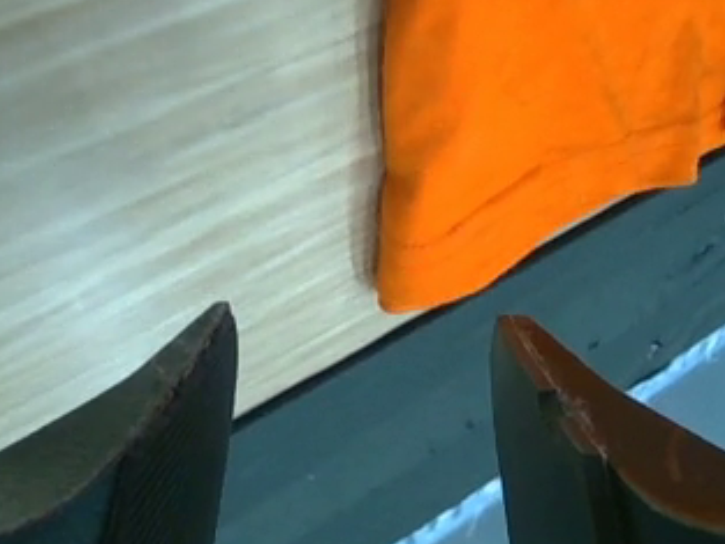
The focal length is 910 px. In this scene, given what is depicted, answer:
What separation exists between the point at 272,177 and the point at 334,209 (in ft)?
0.076

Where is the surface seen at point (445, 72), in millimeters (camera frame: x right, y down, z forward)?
(19, -46, 205)

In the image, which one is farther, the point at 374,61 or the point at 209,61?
the point at 374,61

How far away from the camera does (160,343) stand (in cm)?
21.9

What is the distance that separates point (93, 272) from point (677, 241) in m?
0.222

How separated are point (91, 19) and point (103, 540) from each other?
0.362 ft

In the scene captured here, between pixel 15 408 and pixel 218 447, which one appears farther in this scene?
pixel 15 408

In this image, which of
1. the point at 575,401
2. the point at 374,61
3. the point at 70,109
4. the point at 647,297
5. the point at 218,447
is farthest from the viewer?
the point at 647,297

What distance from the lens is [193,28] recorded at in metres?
0.172

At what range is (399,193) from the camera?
8.85 inches

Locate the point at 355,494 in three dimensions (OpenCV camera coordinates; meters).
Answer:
(-0.002, 0.073, 0.308)

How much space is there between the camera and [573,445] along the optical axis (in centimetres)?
8.9

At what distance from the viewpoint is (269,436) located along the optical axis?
0.857ft

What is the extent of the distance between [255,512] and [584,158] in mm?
143

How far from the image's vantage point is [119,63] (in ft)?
0.551

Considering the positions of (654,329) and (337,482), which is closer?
(337,482)

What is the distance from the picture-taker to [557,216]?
265 millimetres

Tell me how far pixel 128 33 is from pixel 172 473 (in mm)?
94

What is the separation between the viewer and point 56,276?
190mm

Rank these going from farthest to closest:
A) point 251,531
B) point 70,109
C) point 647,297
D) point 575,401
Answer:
point 647,297 → point 251,531 → point 70,109 → point 575,401

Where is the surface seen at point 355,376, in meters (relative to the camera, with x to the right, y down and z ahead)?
(-0.002, 0.030, 0.269)

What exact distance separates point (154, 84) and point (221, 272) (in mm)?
55

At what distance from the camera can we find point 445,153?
0.219 meters
